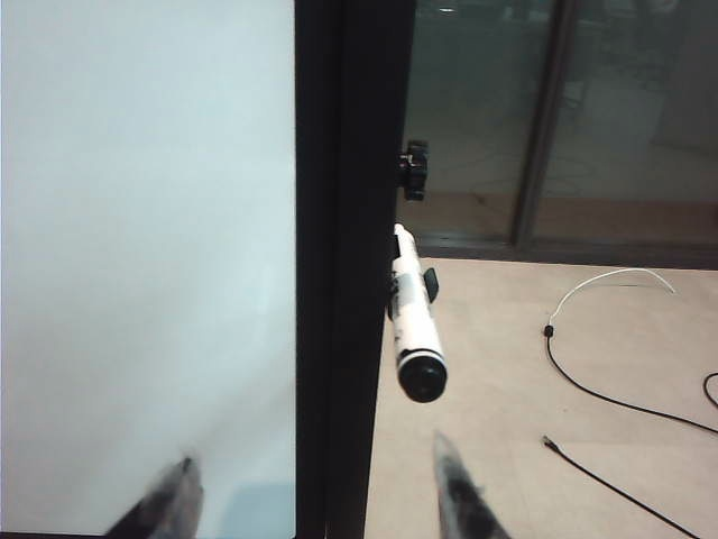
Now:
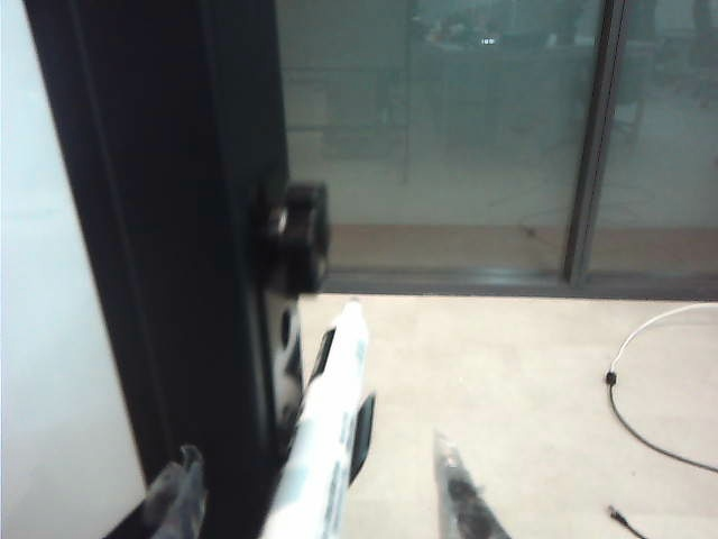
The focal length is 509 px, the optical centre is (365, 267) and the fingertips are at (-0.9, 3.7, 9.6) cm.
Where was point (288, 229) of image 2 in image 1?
[415, 163]
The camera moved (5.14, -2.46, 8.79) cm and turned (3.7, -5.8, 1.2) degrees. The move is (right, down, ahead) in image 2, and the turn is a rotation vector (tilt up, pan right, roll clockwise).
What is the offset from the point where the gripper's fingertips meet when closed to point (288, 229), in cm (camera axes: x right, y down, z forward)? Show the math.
In image 1: (415, 163)
Lens distortion: small
Corrected for the turn = (415, 163) rotated by (-3.7, 5.8, -1.2) degrees = (465, 194)
Shift in x = 465 - 288 = 177 px
Pixels from centre = 465 - 365 = 100 px
Depth = (focal length · move right - pixels from centre · move ahead) / shift = (509 · 5.14 - 100 · 8.79) / 177 = (2616.26 - 879) / 177 = 1737.26 / 177 = 9.8 cm
Right of the camera = (x - centre x) · depth / focal length = (288 - 365) · 9.8 / 509 = -1.5 cm
Down from the camera = (y - centre y) · depth / focal length = (229 - 267) · 9.8 / 509 = -0.7 cm
Offset = (right, down, depth) - fingertips = (-1.5, -0.7, 9.8) - (-0.9, 3.7, 9.6) = (-0.6, -4.4, 0.2) cm
Would the fingertips close on that exact spot? no
